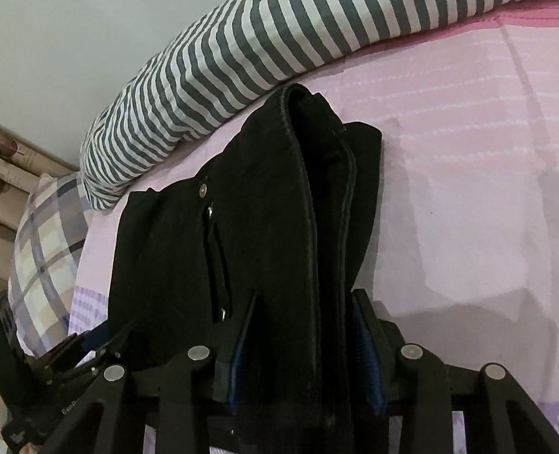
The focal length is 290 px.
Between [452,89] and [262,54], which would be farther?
[262,54]

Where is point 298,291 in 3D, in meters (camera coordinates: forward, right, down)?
(0.109, 0.007, 0.025)

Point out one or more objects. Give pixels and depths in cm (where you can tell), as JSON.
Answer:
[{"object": "plaid pillow", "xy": [49, 253]}, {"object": "pants", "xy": [256, 234], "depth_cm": 13.7}]

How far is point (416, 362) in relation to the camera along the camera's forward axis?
2.71 inches

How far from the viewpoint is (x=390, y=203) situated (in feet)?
0.477

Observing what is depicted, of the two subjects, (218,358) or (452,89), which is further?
(452,89)

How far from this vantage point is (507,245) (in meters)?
0.099

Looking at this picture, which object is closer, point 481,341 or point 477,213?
point 481,341

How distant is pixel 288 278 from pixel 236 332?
33mm

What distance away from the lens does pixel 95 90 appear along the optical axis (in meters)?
0.475

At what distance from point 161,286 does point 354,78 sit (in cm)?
22.0

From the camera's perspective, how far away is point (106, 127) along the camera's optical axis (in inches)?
13.01

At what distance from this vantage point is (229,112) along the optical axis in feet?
0.880

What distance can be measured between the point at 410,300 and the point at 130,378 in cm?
11.8

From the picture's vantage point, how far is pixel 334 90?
208 millimetres

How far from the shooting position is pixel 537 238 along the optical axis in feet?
0.293

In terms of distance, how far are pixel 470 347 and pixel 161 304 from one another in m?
0.202

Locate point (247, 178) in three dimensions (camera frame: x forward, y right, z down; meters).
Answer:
(0.149, -0.017, -0.025)
